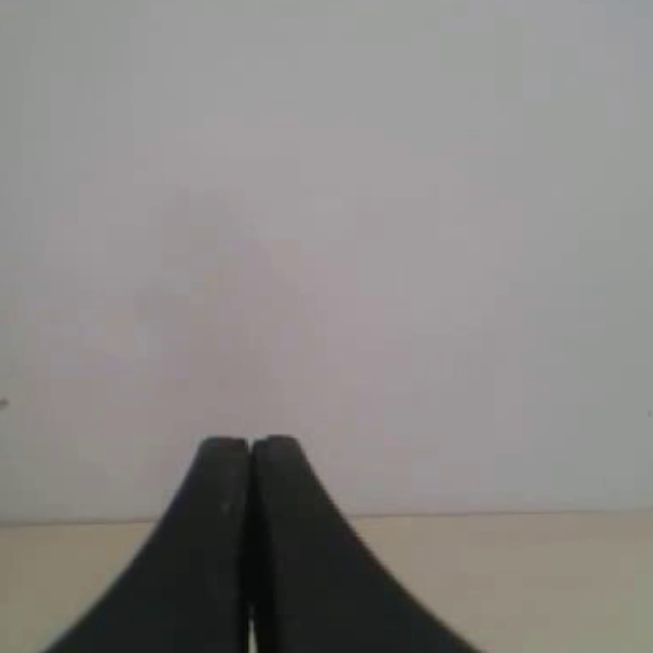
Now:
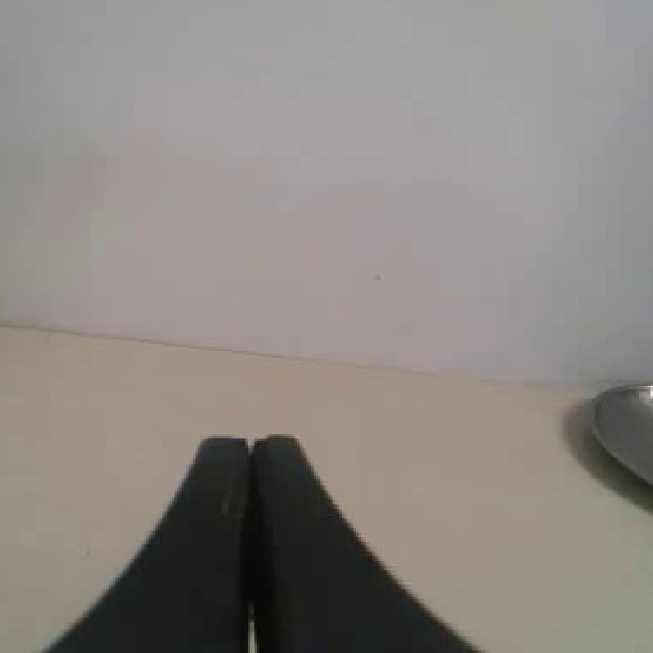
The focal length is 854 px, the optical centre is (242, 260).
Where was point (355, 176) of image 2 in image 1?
[597, 320]
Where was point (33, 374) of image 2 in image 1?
hidden
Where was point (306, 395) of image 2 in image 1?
[602, 558]
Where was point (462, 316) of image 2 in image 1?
out of view
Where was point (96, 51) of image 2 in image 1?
[315, 257]
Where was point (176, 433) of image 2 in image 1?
[472, 623]
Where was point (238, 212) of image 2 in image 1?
[484, 377]
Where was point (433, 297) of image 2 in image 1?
out of view
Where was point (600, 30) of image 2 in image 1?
out of view
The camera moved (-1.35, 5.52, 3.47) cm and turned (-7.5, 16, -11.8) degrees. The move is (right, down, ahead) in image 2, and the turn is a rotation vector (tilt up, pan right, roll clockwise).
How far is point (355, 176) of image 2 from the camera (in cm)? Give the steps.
In image 1: (597, 320)
Lens distortion: small
Without the rotation = (597, 320) rotated by (7.5, -16, 11.8) degrees = (334, 250)
Disparity in y = 250 - 176 = 74 px
Pixels from centre = 250 - 260 = -10 px
Depth = (focal length × move down - pixels from centre × move ahead) / disparity = (854 × 5.52 - (-10) × 3.47) / 74 = (4714.08 - (-34.7)) / 74 = 4748.78 / 74 = 64.2 cm
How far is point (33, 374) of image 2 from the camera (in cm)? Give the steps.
In image 1: hidden, so can't triangulate
Depth by eye ≈ 63.8 cm
